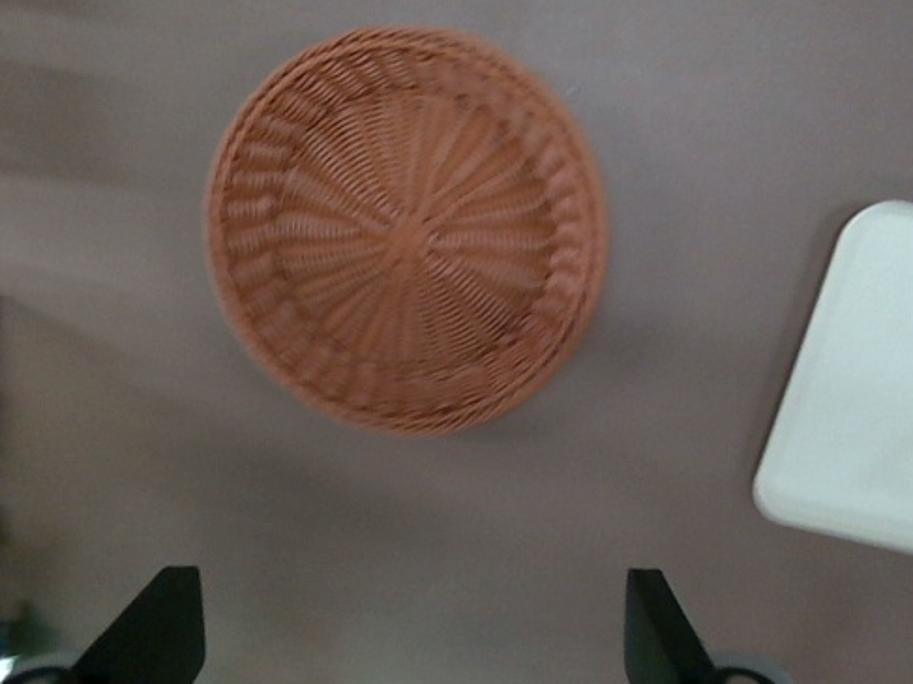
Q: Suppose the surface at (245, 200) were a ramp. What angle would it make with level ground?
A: 58 degrees.
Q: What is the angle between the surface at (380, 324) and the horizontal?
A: 2 degrees.
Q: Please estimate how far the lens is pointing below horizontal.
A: 75 degrees.
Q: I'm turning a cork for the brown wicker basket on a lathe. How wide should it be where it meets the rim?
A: 28 cm.
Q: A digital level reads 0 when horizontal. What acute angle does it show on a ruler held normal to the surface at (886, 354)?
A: 90 degrees.
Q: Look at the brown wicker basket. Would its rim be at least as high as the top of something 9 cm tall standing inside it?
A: No.
